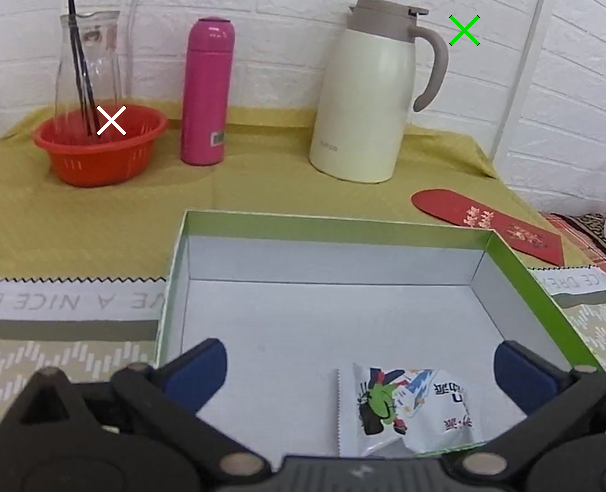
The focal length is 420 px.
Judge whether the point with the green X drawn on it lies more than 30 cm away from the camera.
Yep
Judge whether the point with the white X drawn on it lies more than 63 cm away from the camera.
Nope
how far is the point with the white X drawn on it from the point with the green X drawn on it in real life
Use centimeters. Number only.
56.0
